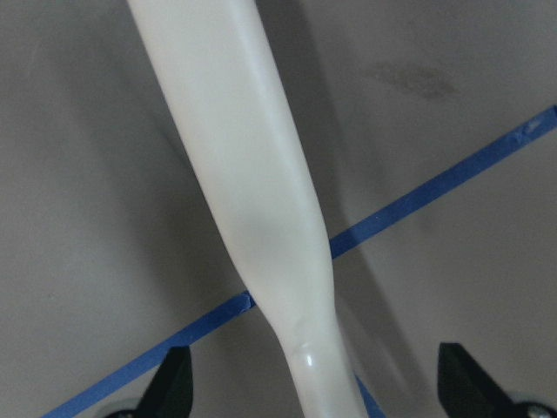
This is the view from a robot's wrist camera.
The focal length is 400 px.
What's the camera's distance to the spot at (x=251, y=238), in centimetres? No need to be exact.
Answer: 14 centimetres
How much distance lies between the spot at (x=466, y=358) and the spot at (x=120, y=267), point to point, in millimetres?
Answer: 164 millimetres
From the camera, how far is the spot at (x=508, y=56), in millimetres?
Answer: 179 millimetres
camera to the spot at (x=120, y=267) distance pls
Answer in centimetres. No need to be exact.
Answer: 21 centimetres
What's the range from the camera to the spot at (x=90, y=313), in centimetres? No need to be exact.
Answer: 22 centimetres
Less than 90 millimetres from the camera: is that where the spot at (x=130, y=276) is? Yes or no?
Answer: no
